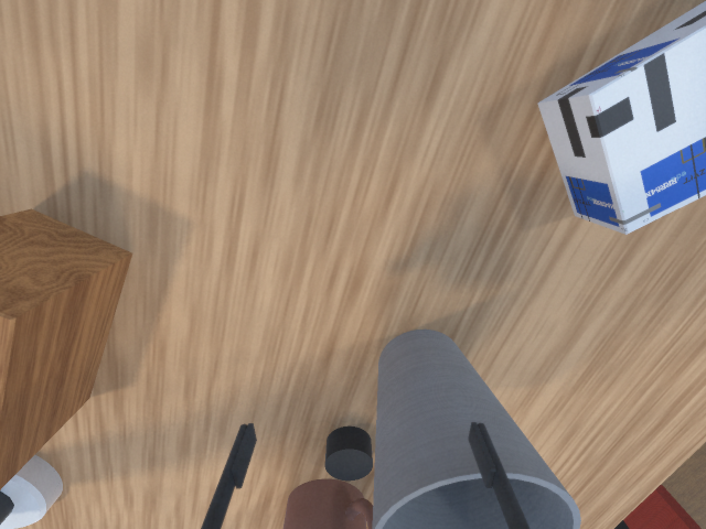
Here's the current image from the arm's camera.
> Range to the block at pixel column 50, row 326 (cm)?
approx. 15.1 cm
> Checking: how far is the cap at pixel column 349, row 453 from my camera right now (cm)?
approx. 24.4 cm
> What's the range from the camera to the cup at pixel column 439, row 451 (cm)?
approx. 12.8 cm
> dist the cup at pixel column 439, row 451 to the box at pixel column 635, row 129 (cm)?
approx. 16.5 cm
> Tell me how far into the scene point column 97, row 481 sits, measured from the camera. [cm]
approx. 28.4 cm
